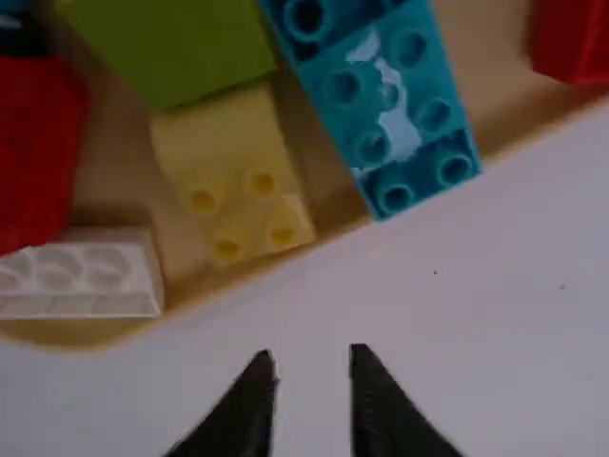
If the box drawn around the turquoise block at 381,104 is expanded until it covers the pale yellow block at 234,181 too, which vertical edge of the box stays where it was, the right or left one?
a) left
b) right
b)
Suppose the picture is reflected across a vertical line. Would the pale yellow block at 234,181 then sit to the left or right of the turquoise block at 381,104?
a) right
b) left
a)
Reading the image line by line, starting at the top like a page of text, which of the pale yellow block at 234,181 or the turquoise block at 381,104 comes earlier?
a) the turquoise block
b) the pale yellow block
a)
